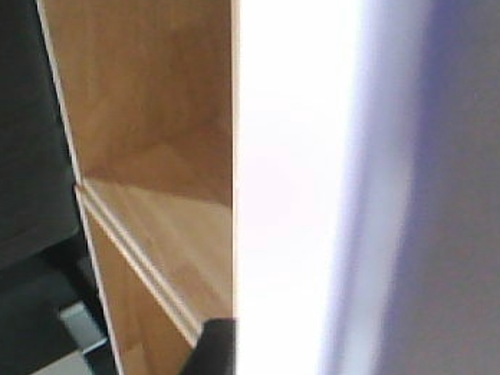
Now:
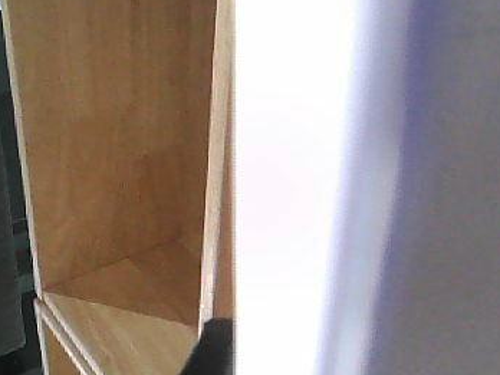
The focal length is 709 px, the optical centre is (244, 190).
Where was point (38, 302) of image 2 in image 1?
[78, 188]
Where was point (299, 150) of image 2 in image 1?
moved
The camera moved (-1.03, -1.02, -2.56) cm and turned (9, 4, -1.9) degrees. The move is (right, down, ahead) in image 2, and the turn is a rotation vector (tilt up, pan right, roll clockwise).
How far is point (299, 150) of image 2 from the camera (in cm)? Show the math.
Match in image 1: it moved, so can't triangulate
Estimated depth ≈ 6.9 cm
